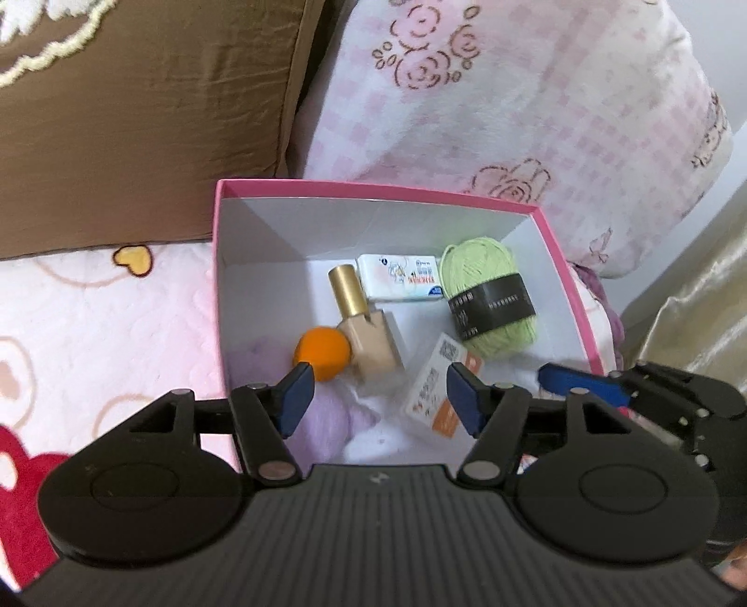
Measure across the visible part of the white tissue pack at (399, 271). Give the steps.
Real span ≈ 4.5 cm
Edges: (399, 255), (400, 302)
Span in pixels = √((400 - 399)² + (302 - 255)²) = 47 px
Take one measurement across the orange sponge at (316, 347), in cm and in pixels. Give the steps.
Real span ≈ 3.9 cm
Edges: (301, 337), (345, 367)
Span in pixels = √((345 - 301)² + (367 - 337)²) = 53 px
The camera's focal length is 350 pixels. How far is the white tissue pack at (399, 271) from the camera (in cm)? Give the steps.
Distance = focal length · real span / span in pixels = 350 · 4.5 / 47 = 33.5 cm
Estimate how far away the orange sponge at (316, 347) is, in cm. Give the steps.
Distance = focal length · real span / span in pixels = 350 · 3.9 / 53 = 25.8 cm
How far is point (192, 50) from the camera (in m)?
0.139
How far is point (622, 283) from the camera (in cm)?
79.5
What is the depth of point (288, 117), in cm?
22.5
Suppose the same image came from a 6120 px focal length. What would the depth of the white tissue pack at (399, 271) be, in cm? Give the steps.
Distance = focal length · real span / span in pixels = 6120 · 4.5 / 47 = 586.0 cm
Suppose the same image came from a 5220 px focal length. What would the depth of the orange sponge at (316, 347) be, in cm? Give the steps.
Distance = focal length · real span / span in pixels = 5220 · 3.9 / 53 = 384.1 cm
